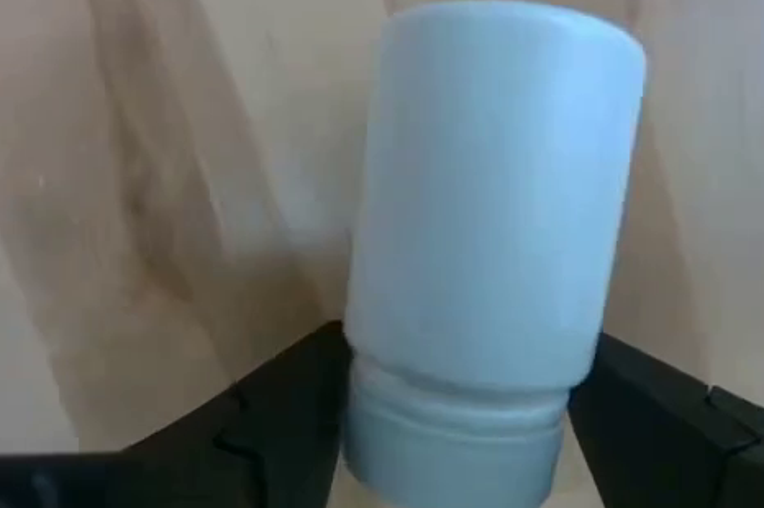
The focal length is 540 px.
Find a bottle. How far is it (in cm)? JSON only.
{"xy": [487, 246], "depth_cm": 7.2}
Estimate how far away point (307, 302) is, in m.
0.095
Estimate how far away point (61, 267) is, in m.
0.092
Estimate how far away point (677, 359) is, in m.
0.097
